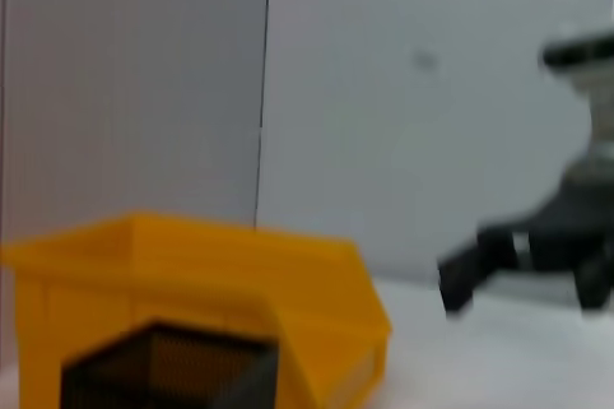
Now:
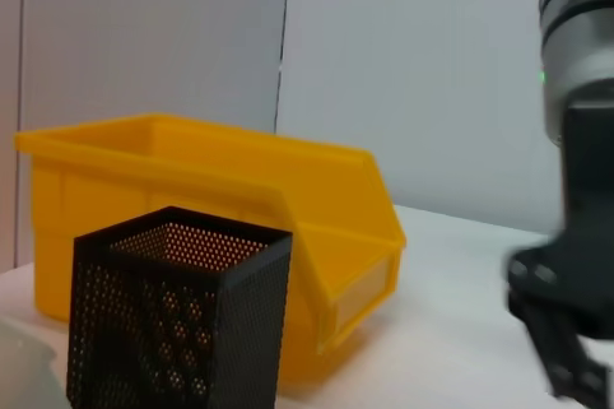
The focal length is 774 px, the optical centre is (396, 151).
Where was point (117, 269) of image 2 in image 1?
[106, 397]
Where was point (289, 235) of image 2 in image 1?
[275, 344]
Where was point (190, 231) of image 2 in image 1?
[176, 345]
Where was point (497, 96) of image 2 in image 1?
[474, 167]
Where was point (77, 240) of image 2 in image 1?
[63, 364]
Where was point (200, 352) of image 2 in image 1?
out of view
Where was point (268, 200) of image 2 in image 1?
[252, 306]
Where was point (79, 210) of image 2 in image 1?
[63, 322]
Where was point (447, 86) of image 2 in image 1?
[424, 159]
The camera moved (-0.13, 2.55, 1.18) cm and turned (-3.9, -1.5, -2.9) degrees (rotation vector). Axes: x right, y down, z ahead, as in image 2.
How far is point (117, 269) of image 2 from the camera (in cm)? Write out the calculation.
Same point in image 1: (106, 397)
Lens distortion: small
With the camera's turn undone = (106, 397) rotated by (3.9, 1.5, 2.9) degrees = (124, 324)
Disparity in y = 324 - 269 = 55 px
Pixels from centre = 324 - 151 = 173 px
Depth = (focal length * move down - pixels from centre * move ahead) / disparity = (774 * 2.55 - 173 * 1.18) / 55 = (1973.7 - 204.14) / 55 = 1769.56 / 55 = 32.2 cm
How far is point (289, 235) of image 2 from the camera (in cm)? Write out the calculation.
Same point in image 1: (275, 344)
Lens distortion: small
With the camera's turn undone = (275, 344) rotated by (3.9, 1.5, 2.9) degrees = (289, 283)
Disparity in y = 283 - 235 = 48 px
Pixels from centre = 283 - 151 = 132 px
Depth = (focal length * move down - pixels from centre * move ahead) / disparity = (774 * 2.55 - 132 * 1.18) / 48 = (1973.7 - 155.76) / 48 = 1817.94 / 48 = 37.9 cm
